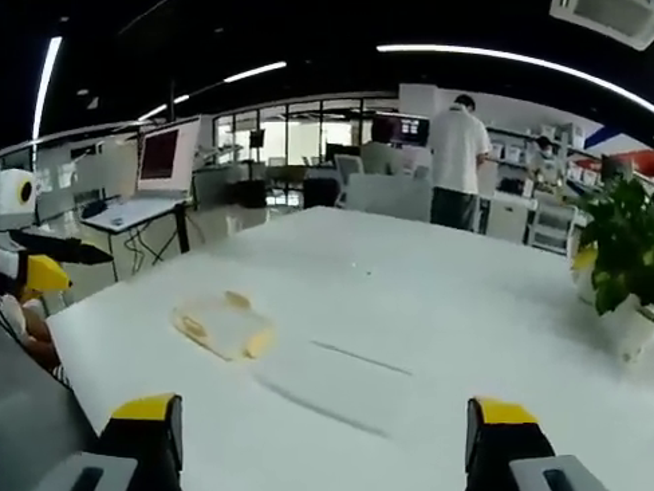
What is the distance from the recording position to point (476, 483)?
5.8cm

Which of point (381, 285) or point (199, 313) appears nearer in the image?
point (199, 313)

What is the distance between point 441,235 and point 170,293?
882 mm

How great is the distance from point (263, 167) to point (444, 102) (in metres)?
4.06

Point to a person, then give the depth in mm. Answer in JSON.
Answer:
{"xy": [459, 162], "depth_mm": 2257}

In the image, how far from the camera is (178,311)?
1.501 ft

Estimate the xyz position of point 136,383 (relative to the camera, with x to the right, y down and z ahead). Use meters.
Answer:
(-0.260, 0.179, 0.286)

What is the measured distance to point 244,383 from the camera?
0.32 m

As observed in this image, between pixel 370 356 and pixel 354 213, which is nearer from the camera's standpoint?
pixel 370 356

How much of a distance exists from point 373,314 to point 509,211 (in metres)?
2.78

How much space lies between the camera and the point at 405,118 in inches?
126.16

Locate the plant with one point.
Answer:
[642, 262]

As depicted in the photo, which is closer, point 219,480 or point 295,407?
point 219,480

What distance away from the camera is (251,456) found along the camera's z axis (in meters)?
0.21

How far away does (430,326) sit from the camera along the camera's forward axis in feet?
1.45

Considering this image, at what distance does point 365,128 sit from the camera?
6.11 meters

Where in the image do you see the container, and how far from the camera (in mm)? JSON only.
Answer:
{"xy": [224, 326], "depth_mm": 423}

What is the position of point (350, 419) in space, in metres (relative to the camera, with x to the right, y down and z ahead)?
(0.028, 0.190, 0.270)

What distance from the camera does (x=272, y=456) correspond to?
21.9 cm

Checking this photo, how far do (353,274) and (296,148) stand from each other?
19.399ft
